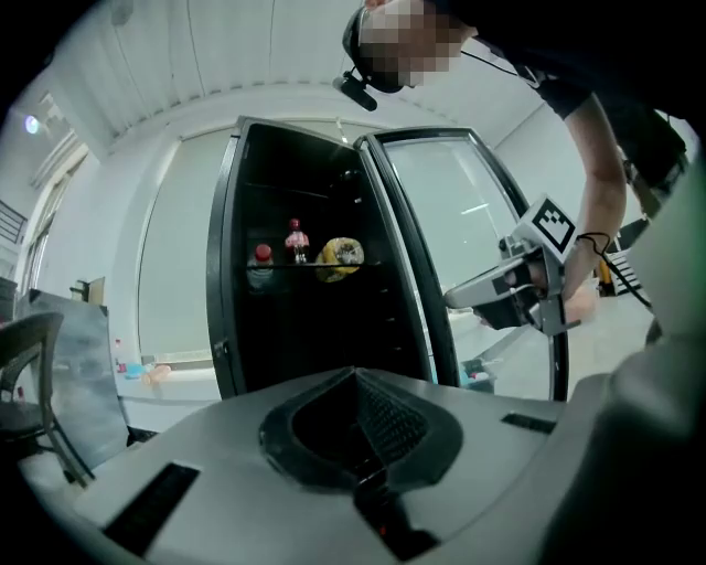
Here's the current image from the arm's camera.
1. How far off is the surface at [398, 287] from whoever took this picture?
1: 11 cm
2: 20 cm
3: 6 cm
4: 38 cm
4
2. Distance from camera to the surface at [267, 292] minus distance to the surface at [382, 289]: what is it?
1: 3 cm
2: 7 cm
2
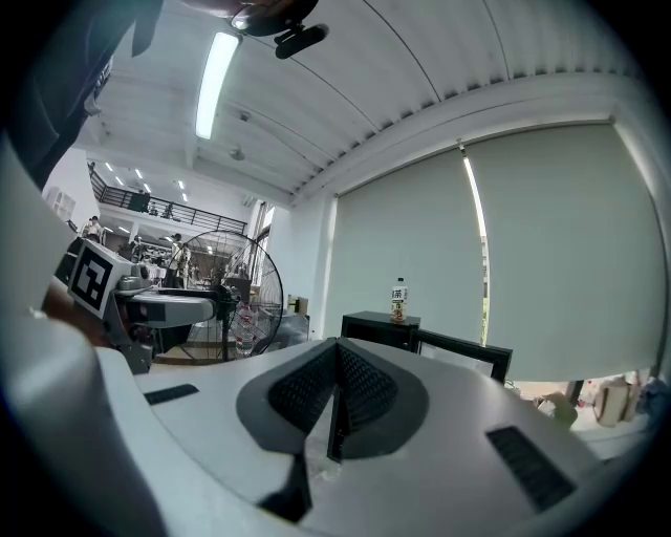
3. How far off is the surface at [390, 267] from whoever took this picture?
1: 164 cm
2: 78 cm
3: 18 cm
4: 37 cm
1
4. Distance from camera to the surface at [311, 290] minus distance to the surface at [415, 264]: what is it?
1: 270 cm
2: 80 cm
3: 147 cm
2
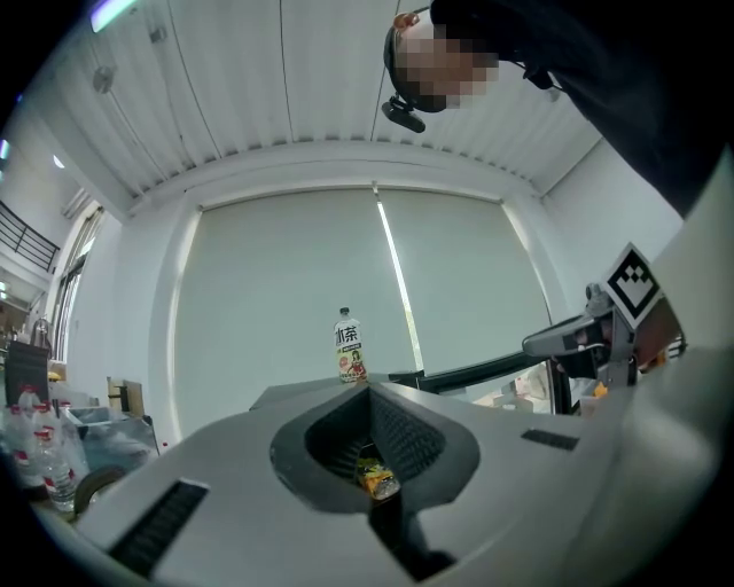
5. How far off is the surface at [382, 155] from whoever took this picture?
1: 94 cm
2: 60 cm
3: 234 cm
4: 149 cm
4
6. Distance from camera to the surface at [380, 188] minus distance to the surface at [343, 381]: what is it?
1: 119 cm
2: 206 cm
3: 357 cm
1
